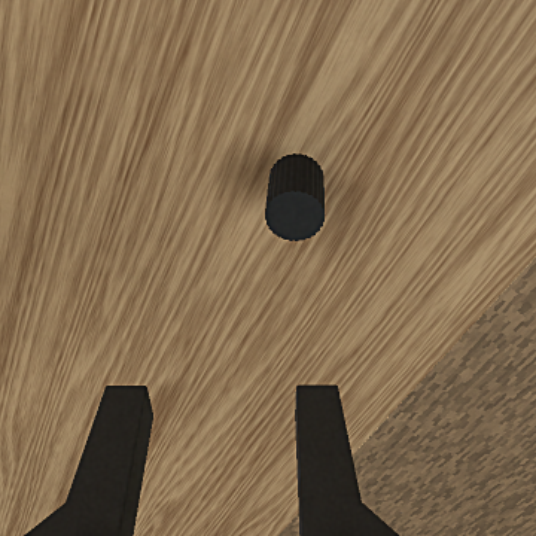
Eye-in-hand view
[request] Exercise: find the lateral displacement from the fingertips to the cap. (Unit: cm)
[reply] Right 1.7 cm
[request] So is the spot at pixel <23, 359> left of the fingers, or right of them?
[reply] Left
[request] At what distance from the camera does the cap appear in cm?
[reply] 16.8 cm
